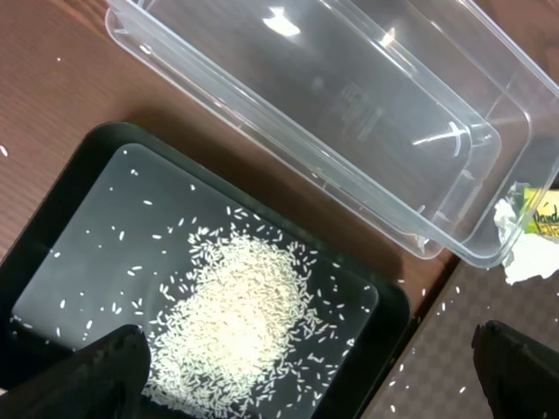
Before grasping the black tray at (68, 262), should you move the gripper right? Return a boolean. False
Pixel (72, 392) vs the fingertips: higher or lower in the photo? Lower
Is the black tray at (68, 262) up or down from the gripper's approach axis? down
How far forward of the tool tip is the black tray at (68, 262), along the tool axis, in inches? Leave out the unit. 6.2
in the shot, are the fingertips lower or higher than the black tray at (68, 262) Lower
